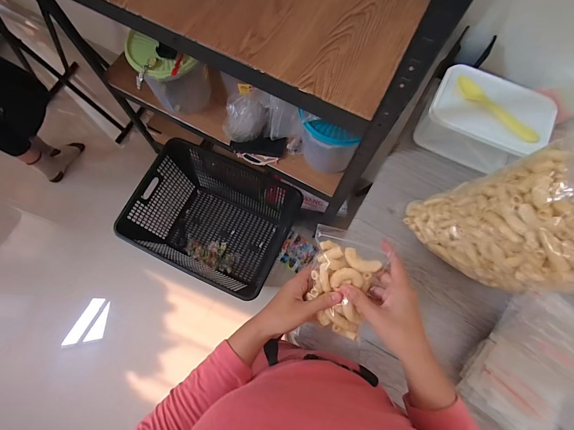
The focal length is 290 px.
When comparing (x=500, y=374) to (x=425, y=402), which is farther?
(x=500, y=374)

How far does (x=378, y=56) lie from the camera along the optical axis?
566 mm

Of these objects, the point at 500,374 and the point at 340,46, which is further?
the point at 340,46

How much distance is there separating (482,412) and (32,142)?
185.3 cm

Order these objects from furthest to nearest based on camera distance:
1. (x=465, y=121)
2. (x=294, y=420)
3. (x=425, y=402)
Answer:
(x=465, y=121) > (x=425, y=402) > (x=294, y=420)

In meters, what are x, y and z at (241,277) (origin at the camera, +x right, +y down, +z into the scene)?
(-0.211, 0.286, 1.301)

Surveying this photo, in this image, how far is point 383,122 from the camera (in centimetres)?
51.1

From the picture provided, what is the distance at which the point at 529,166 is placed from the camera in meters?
0.363

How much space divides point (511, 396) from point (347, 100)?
53.3 cm

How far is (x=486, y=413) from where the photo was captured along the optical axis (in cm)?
47.2

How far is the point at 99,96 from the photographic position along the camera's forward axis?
1.988 meters

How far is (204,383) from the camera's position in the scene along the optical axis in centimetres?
33.6

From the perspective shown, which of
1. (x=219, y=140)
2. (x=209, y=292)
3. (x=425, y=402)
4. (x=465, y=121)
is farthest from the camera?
(x=209, y=292)

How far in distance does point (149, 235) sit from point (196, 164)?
372 millimetres

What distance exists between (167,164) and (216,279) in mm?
536

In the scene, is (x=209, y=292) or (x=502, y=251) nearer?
(x=502, y=251)

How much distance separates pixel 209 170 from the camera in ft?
4.118

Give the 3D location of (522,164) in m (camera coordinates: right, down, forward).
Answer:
(0.280, -0.060, 0.372)

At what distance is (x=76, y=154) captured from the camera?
4.966ft

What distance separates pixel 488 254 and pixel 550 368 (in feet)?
0.630

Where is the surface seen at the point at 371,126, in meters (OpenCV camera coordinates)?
(0.147, -0.155, 0.532)

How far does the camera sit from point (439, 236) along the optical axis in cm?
47.9

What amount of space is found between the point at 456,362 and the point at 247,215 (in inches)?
42.04
